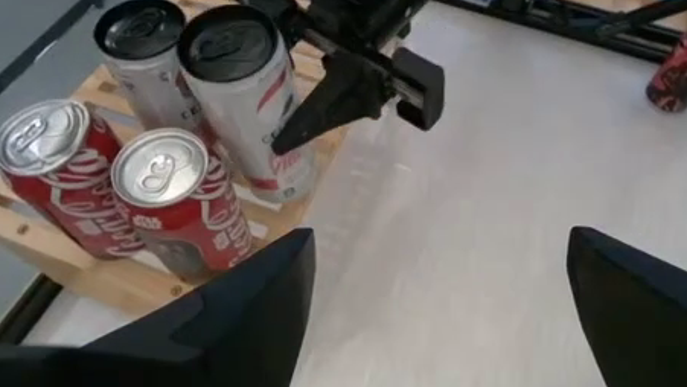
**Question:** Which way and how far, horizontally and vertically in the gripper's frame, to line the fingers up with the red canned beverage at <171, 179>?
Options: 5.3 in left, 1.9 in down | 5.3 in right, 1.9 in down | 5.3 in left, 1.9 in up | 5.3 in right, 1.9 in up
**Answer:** 5.3 in left, 1.9 in down

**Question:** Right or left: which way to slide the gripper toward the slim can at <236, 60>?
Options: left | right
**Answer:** left

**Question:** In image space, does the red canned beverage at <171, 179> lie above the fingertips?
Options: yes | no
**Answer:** yes

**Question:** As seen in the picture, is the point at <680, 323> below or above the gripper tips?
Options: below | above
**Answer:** below

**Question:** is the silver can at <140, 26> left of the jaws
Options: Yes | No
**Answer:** Yes

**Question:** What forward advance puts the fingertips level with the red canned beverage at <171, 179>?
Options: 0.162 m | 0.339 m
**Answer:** 0.162 m

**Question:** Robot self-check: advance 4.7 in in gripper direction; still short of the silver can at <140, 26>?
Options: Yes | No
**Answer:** Yes

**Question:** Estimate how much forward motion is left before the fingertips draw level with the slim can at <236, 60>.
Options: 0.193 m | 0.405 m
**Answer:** 0.193 m

